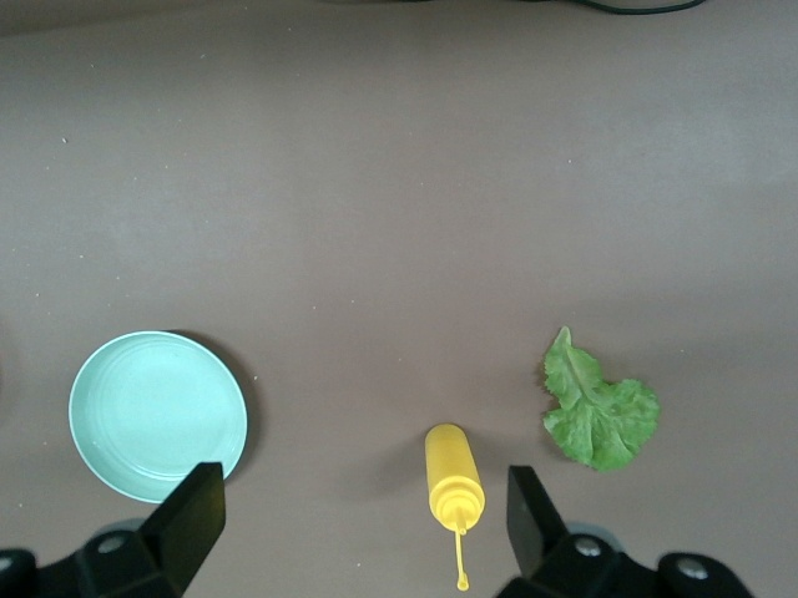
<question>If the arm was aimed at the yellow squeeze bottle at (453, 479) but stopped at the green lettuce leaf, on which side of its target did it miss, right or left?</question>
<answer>right</answer>
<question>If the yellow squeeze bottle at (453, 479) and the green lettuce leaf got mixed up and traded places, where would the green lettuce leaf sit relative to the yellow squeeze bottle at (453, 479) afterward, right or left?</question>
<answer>left</answer>
